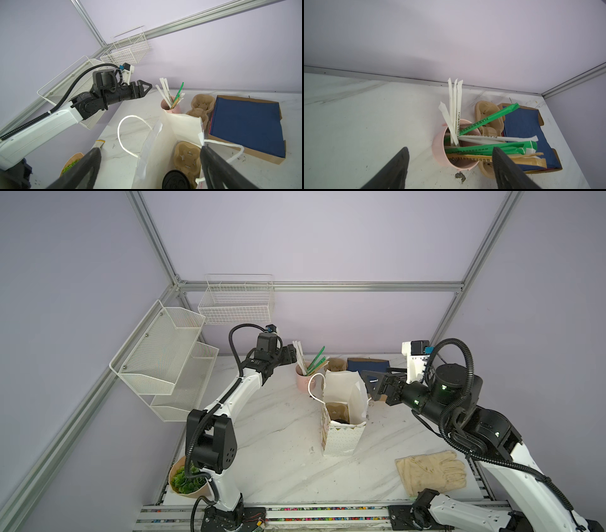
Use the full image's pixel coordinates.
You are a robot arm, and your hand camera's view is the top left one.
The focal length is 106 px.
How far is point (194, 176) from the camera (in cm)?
37.2
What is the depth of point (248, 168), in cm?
36.4
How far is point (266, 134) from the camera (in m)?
0.37
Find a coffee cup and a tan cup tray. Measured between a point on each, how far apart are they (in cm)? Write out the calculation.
Coffee cup: pixel (175, 180), depth ≈ 32.1 cm
Tan cup tray: pixel (184, 155), depth ≈ 45.3 cm
Difference in the image plane ≈ 7.1 cm
Depth difference = 45.3 - 32.1 = 13.2 cm
Distance = √(difference in the image plane² + depth difference²) = √(7.1² + 13.2²) = 15.0 cm
